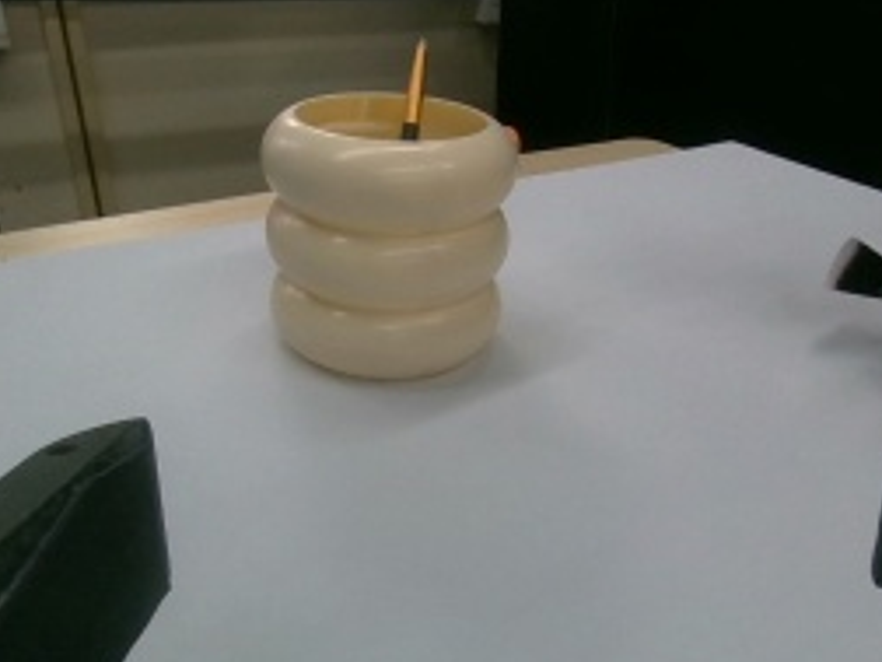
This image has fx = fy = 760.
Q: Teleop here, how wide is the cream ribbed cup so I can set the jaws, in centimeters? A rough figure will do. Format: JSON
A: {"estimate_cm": 10}
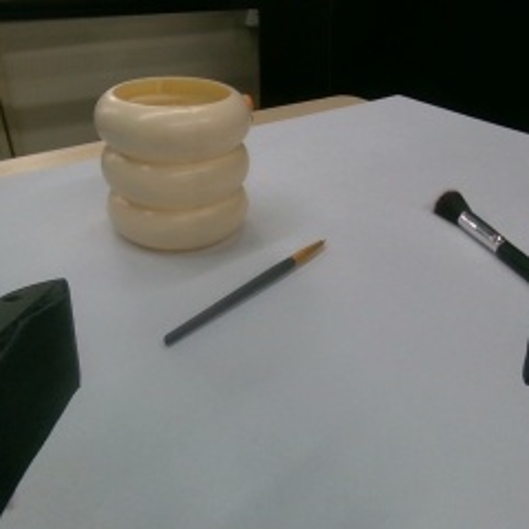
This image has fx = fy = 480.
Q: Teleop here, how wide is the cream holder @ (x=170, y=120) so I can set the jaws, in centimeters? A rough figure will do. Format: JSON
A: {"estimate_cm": 10}
